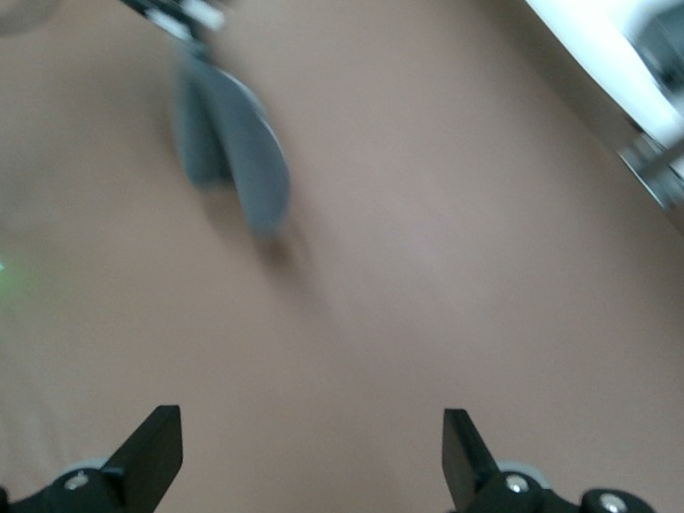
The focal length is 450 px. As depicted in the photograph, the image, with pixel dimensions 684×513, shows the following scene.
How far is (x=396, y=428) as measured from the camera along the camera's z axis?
1.918 feet

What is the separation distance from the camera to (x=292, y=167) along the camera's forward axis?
0.677 metres

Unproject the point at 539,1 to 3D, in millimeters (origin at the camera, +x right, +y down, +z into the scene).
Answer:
(291, -375, 646)

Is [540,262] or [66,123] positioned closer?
[540,262]

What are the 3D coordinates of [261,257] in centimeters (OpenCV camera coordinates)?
(-11.9, 0.1, 65.8)

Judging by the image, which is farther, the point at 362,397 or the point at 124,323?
the point at 124,323

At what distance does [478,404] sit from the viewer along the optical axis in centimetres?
57.4

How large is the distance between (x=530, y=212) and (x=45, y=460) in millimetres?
785

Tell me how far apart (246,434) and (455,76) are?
1.970ft

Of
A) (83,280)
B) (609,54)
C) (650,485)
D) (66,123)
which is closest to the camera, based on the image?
(650,485)

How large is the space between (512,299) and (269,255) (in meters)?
0.345

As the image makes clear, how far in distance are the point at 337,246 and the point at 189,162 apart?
25.4cm

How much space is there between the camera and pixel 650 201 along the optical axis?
0.588m

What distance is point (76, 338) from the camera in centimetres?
68.0

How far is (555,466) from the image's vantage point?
21.52 inches

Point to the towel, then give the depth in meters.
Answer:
[235, 144], 0.550 meters

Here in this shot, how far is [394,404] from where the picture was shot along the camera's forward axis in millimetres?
591

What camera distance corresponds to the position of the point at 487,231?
61.5 cm
